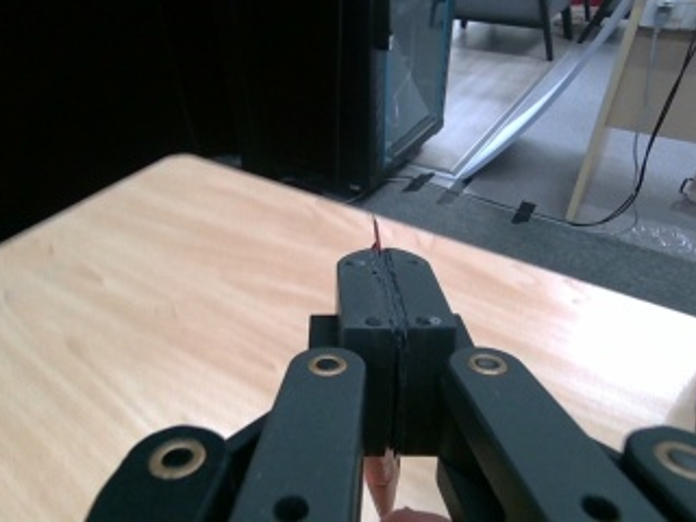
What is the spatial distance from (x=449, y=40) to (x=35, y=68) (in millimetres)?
1435

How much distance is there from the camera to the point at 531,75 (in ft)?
8.70

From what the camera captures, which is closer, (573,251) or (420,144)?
(573,251)

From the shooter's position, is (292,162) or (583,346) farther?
(292,162)

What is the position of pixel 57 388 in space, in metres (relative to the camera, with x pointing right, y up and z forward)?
(-0.189, -0.083, 0.303)

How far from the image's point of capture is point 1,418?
286mm

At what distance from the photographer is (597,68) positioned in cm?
265.4

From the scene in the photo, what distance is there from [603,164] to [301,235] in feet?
5.35

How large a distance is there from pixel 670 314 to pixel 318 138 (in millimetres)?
1279

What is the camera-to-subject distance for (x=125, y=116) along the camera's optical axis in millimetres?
1218

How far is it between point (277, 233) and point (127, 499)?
1.256 ft

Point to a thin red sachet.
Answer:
[377,231]

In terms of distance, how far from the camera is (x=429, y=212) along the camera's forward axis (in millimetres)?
1623

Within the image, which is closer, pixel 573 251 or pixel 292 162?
pixel 573 251

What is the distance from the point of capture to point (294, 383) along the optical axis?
67 millimetres

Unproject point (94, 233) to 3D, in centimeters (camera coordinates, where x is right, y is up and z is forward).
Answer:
(-23.8, 2.5, 43.8)

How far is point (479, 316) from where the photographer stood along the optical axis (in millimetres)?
340

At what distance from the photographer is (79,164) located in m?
1.15
